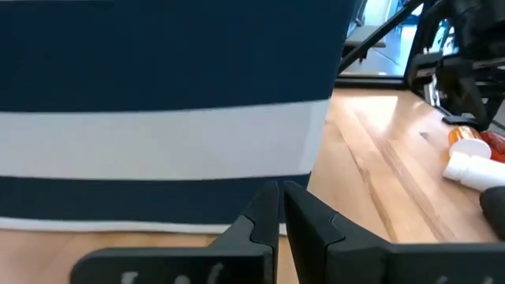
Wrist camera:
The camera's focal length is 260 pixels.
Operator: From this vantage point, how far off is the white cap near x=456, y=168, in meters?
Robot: Depth: 0.326 meters.
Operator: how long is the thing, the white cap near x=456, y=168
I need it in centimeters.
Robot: Roughly 3.7 centimeters.
